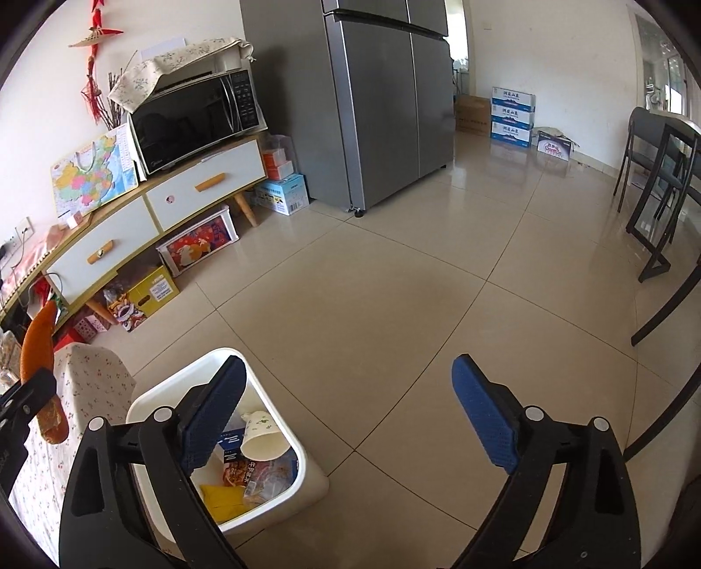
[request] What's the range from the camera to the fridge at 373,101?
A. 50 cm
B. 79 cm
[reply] B.
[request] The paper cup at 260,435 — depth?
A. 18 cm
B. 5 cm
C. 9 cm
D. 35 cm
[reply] D.
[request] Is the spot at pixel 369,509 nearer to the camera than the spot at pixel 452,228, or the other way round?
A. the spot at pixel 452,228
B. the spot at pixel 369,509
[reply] B.
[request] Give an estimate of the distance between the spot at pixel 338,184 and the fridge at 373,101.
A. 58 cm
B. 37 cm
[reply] B.
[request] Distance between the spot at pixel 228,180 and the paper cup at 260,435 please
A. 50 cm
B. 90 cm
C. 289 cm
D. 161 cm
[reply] B.
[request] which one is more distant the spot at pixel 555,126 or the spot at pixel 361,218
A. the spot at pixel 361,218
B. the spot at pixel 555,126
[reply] B.
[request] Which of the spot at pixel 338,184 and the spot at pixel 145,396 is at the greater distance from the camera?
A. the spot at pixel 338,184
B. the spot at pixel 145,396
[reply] A.
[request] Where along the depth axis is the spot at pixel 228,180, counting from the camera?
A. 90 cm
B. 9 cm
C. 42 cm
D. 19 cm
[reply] A.
